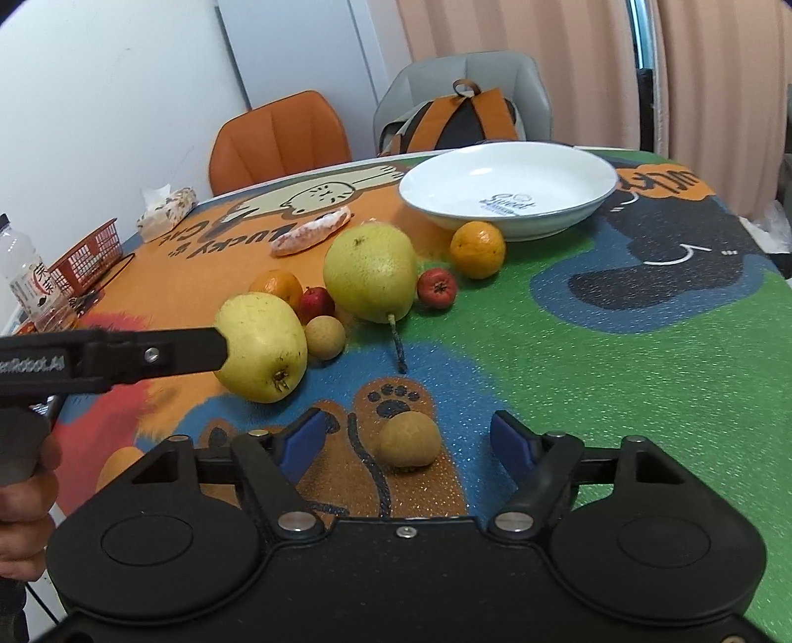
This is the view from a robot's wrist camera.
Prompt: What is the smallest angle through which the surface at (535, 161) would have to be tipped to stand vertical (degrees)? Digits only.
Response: 52

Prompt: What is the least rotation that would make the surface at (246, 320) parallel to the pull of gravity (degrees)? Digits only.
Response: 69

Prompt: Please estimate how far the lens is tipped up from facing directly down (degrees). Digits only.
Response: 51

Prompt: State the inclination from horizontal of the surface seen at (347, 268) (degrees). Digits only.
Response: 47

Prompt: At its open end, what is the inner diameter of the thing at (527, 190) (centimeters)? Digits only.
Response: 19.2

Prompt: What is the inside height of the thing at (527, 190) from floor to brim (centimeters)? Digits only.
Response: 3.3

